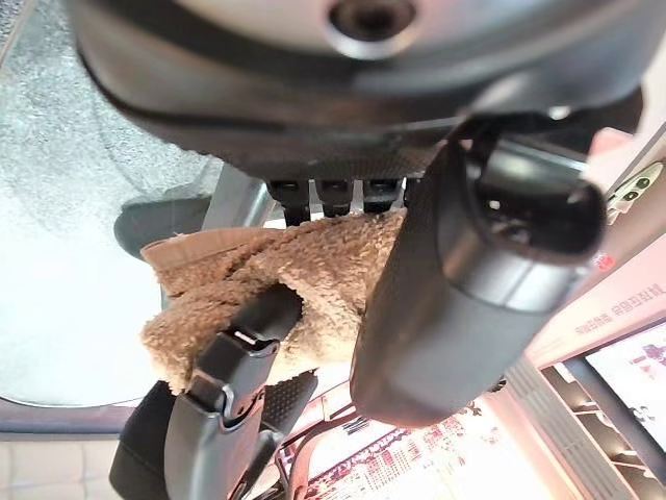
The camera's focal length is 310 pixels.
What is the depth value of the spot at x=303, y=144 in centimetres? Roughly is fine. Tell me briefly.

Approximately 6 cm.

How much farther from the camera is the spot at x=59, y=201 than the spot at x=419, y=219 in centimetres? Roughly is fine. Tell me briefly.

by 51 cm

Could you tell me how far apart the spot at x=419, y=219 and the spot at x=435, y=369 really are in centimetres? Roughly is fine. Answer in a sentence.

I'd say 3 cm.

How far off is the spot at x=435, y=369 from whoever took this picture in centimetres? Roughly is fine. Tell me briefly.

Around 7 cm.

